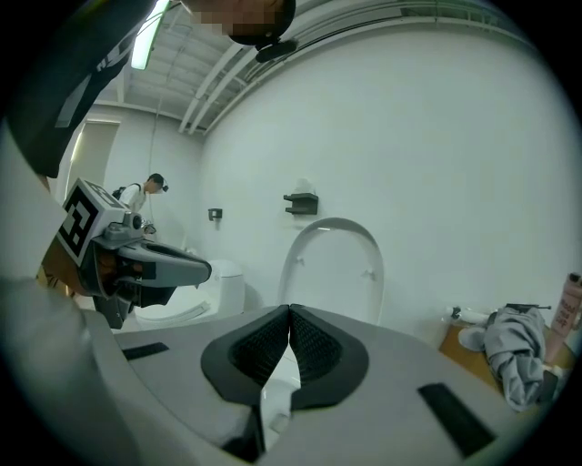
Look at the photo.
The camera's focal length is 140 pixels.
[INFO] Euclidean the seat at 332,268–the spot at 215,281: 79.3 cm.
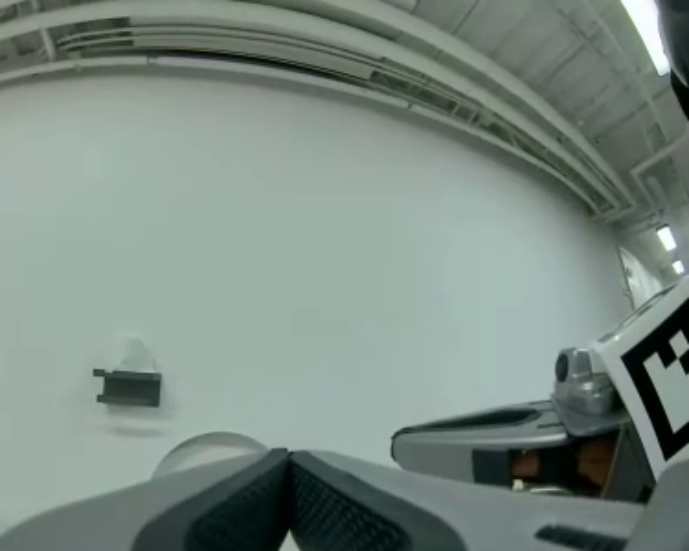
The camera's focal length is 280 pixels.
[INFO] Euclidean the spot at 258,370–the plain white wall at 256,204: 63.1 cm.
